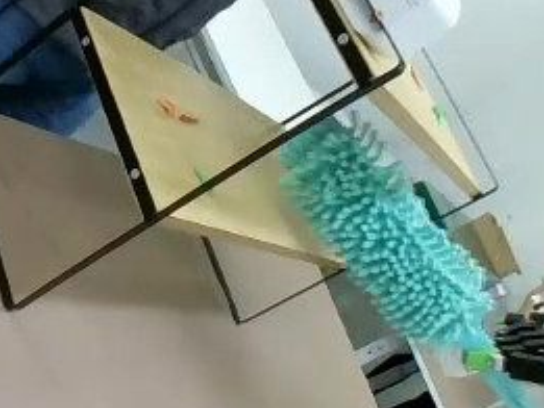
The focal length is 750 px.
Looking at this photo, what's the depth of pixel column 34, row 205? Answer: 73.2cm.
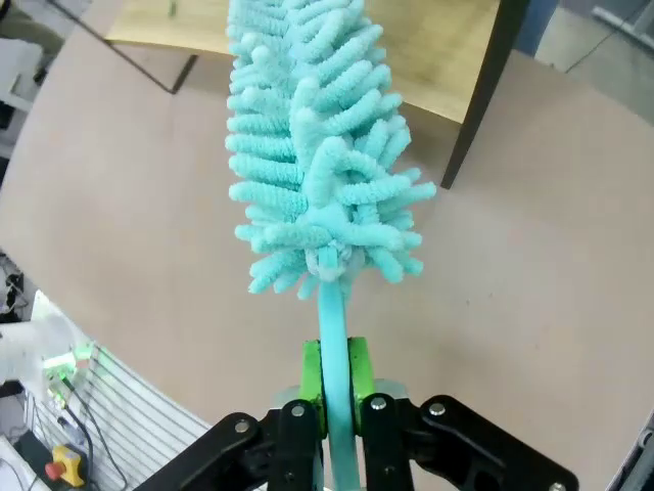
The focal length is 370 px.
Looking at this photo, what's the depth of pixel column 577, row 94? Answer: 32.3cm.
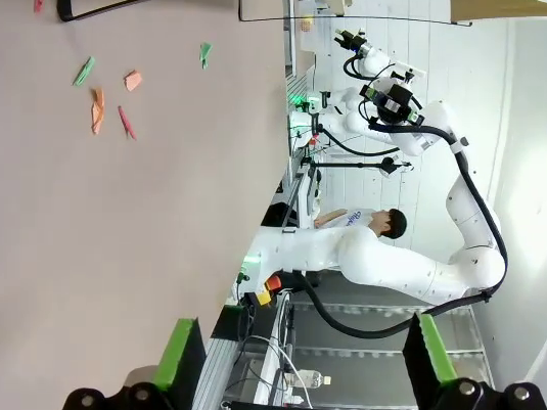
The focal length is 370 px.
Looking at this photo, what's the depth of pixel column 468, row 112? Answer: 237.9cm.
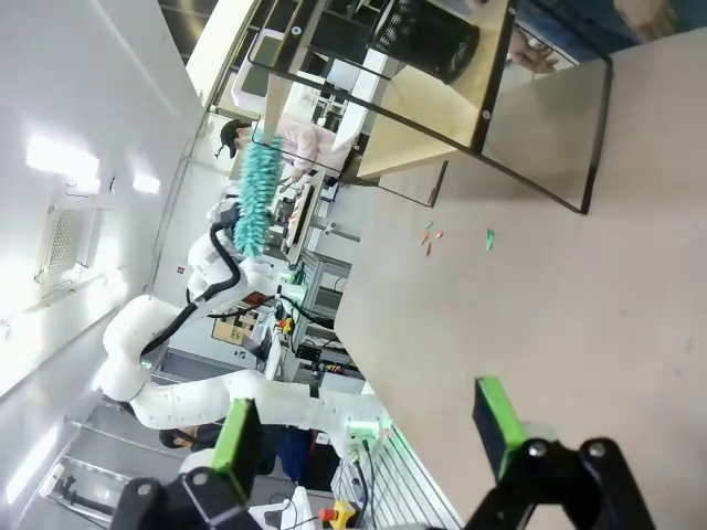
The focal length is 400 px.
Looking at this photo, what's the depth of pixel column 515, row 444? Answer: 9.6cm.
